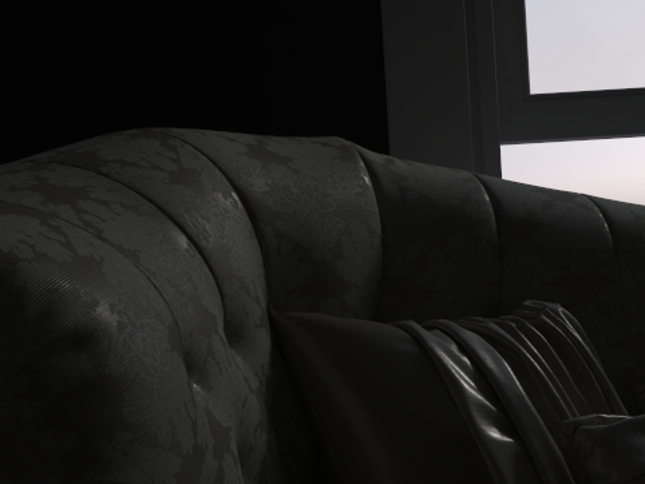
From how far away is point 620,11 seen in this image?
2640 mm

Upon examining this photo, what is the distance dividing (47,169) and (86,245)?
0.28 metres

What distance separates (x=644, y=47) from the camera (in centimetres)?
263

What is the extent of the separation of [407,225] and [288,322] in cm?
36

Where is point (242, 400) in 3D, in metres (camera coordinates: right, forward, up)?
(-0.10, 1.45, -0.19)

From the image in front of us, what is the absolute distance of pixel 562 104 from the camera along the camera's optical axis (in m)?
2.61

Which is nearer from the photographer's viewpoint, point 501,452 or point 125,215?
point 125,215

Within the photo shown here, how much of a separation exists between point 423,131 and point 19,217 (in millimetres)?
1443

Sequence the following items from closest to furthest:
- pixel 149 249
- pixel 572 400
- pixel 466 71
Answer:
1. pixel 149 249
2. pixel 572 400
3. pixel 466 71

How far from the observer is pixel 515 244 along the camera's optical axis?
197 centimetres

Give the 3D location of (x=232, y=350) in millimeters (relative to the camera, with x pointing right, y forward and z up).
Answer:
(-116, 1536, -141)

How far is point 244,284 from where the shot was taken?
158 centimetres

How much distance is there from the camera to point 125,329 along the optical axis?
1138 millimetres

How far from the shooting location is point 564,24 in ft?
8.69

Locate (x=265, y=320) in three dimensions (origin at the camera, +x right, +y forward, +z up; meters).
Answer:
(-0.08, 1.64, -0.11)

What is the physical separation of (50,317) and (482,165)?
1.64 m

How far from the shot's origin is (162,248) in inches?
56.1

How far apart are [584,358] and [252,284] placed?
0.52m

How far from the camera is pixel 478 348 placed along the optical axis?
1660 millimetres

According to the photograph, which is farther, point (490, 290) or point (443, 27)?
point (443, 27)

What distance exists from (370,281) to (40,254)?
800 millimetres

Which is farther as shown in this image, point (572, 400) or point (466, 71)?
point (466, 71)

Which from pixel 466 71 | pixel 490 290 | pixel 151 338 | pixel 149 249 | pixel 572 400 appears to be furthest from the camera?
pixel 466 71
